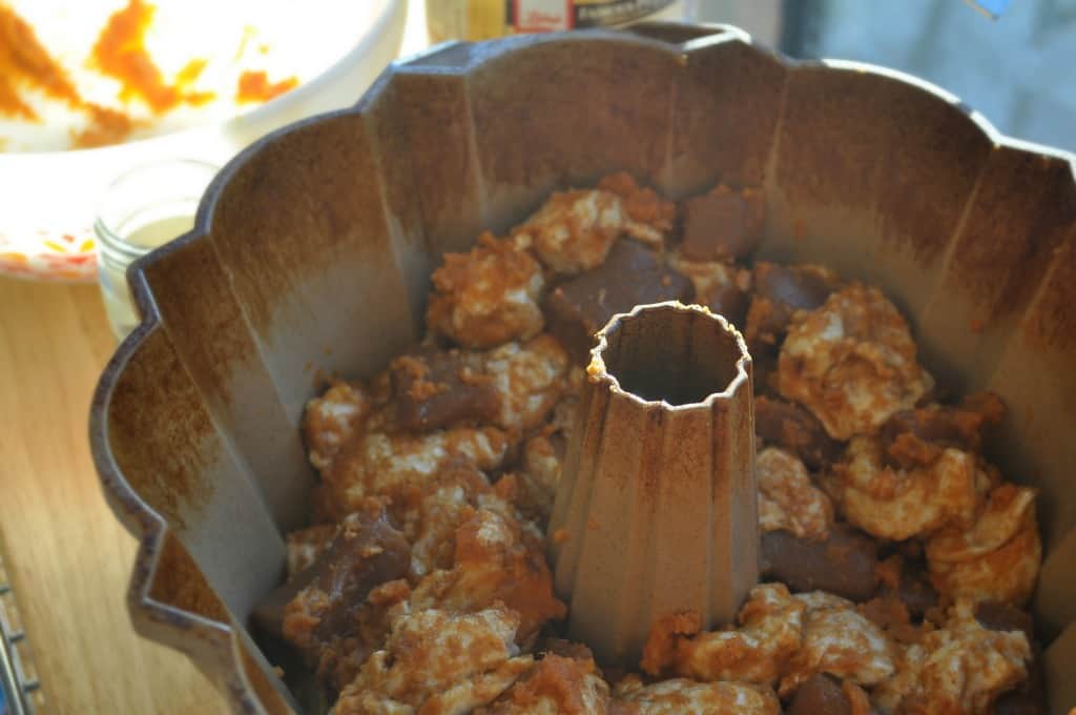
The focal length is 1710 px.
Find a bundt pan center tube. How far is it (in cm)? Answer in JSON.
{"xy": [658, 483], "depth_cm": 37.8}
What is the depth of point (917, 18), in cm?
55.8
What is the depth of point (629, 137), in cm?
46.7
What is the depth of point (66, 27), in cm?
55.2
